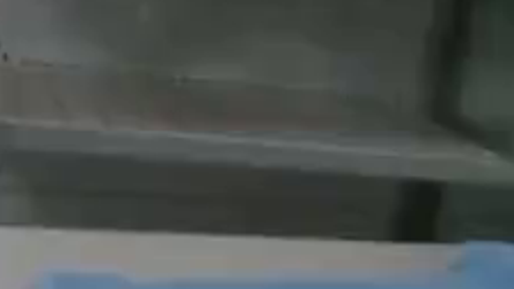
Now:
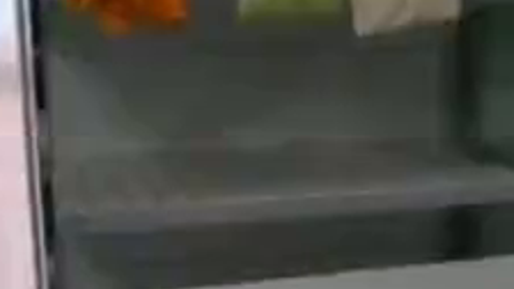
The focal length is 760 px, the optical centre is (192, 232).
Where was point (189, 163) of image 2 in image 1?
[140, 88]
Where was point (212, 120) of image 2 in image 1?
[172, 44]
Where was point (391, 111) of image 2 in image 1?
[368, 67]
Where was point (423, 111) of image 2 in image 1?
[401, 73]
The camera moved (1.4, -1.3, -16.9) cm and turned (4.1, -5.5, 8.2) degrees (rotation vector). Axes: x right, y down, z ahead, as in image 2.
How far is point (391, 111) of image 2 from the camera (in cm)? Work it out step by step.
Match in image 1: (368, 67)
Lens distortion: small
Corrected for the turn = (368, 67) rotated by (-4.1, 5.5, -8.2) degrees = (421, 91)
Parallax in x = 421 - 391 = 30 px
Pixels from centre = 421 - 192 = 229 px
Depth = (focal length * move right - pixels from centre * move ahead) / parallax = (760 * 1.4 - 229 * (-16.9)) / 30 = (1064 - (-3870.1)) / 30 = 4934.1 / 30 = 164.5 cm
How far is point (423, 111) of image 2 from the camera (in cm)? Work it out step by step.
Match in image 1: (401, 73)
Lens distortion: small
Corrected for the turn = (401, 73) rotated by (-4.1, 5.5, -8.2) degrees = (456, 91)
Parallax in x = 456 - 423 = 33 px
Pixels from centre = 456 - 192 = 264 px
Depth = (focal length * move right - pixels from centre * move ahead) / parallax = (760 * 1.4 - 264 * (-16.9)) / 33 = (1064 - (-4461.6)) / 33 = 5525.6 / 33 = 167.4 cm
